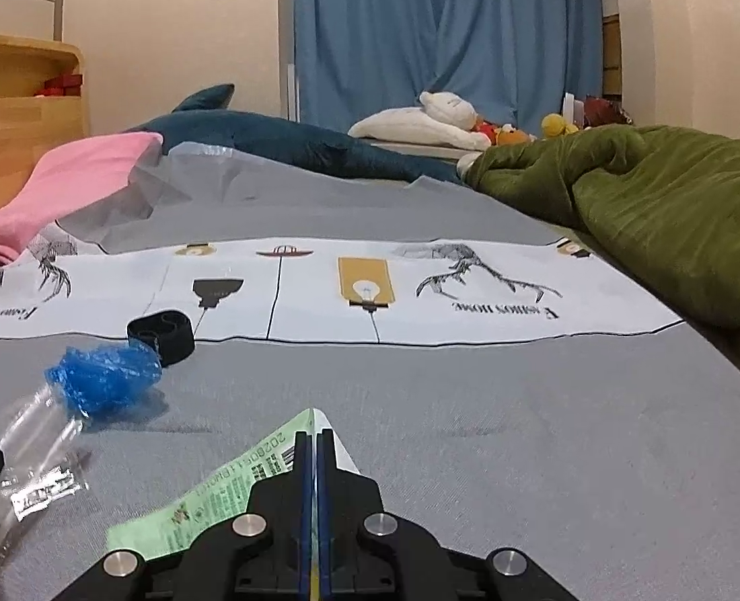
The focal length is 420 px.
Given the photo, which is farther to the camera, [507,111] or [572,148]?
[507,111]

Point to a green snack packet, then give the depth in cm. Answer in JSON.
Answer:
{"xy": [219, 503], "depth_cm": 13.0}

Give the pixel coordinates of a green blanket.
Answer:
(704, 227)

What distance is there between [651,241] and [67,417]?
708 millimetres

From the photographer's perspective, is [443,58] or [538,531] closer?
[538,531]

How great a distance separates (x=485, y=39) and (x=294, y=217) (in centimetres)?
162.0

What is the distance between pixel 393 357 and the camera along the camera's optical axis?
0.330 metres

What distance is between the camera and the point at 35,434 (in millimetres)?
193

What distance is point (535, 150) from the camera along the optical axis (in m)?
0.949

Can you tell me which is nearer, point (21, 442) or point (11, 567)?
point (11, 567)

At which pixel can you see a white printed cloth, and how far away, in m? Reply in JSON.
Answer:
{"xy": [448, 301], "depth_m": 0.440}

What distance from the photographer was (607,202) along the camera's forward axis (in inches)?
26.63

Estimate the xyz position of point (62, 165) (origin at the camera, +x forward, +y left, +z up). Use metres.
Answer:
(0.795, 0.758, 0.375)

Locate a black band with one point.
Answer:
(162,338)

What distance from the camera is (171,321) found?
0.316 meters

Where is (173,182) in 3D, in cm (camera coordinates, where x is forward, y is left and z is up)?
(89.9, 46.7, 30.0)

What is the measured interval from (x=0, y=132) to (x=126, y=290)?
804 millimetres

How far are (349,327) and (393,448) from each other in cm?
15.7

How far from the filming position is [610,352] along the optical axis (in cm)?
35.2

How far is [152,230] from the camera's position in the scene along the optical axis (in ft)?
2.200

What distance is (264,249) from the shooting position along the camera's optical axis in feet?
1.860
